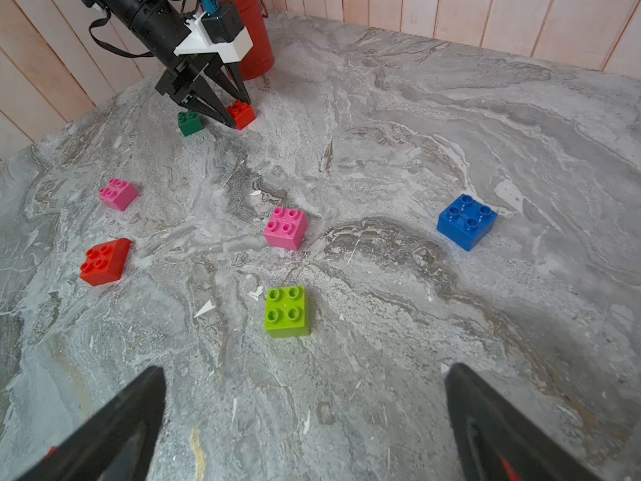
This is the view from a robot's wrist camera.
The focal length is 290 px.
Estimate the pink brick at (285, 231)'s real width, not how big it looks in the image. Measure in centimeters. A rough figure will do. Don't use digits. Four centimetres
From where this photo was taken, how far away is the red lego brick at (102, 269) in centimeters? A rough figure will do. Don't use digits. Thirty centimetres
